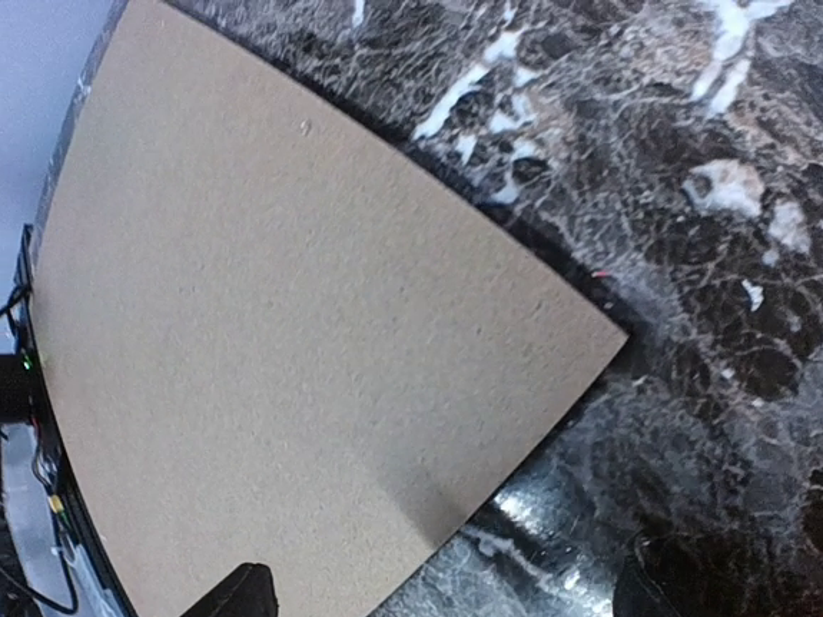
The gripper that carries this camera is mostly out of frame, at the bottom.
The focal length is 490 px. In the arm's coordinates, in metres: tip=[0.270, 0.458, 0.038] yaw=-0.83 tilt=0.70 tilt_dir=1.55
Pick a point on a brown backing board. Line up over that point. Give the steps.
Brown backing board: at (305, 357)
Going straight down, the gripper lands at: (494, 555)
Gap right in the image ≈ -0.057 m
Gap up in the image ≈ 0.049 m
Image right, in the arm's axes = (cos(yaw), sin(yaw)) = (cos(-0.83), sin(-0.83)) = (0.675, -0.738)
Image up, in the arm's axes = (-sin(yaw), cos(yaw)) = (0.738, 0.675)
Move = gap right × image right + gap up × image up = -0.057 × (0.675, -0.738) + 0.049 × (0.738, 0.675) = (-0.002, 0.075) m
Goal = tip + move = (0.270, 0.458) + (-0.002, 0.075) = (0.268, 0.533) m
Length of the move = √((-0.002)² + 0.075²) = 0.075 m
Lined up to begin with (within 0.02 m)? 0.075 ≥ 0.02, so no
